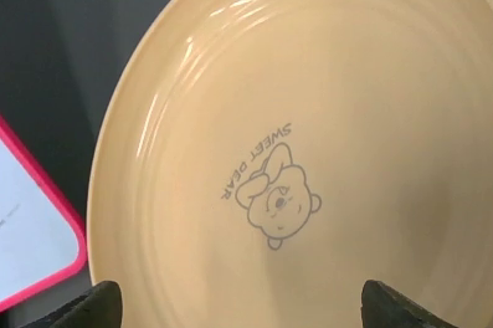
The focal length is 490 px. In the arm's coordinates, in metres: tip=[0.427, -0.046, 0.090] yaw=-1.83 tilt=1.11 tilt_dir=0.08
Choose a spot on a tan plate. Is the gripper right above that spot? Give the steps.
Tan plate: pixel (325, 124)
Spot straight below the gripper: (311, 291)
Error right in the picture ≈ 0.009 m
Error up in the picture ≈ 0.064 m
Picture right, in the arm's axes = (cos(yaw), sin(yaw)) = (cos(-1.83), sin(-1.83)) = (-0.256, -0.967)
Picture up, in the arm's axes = (-sin(yaw), cos(yaw)) = (0.967, -0.256)
Move = error right × picture right + error up × picture up = 0.009 × (-0.256, -0.967) + 0.064 × (0.967, -0.256) = (0.060, -0.025) m
New position = tip + move = (0.427, -0.046) + (0.060, -0.025) = (0.487, -0.071) m
Length of the move = √(0.060² + (-0.025)²) = 0.065 m
Lined up (within 0.02 m)? 0.065 ≥ 0.02, so no
